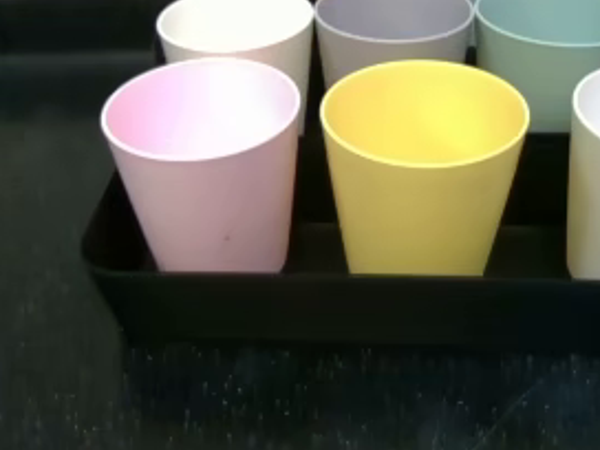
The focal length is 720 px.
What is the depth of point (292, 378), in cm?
27.0
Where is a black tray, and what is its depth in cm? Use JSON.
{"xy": [519, 309], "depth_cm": 25.7}
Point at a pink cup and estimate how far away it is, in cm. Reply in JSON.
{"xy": [201, 115], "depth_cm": 28.6}
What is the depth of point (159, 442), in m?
0.250
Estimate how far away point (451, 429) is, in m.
0.249
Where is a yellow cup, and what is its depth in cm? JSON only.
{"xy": [422, 115], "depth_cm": 28.7}
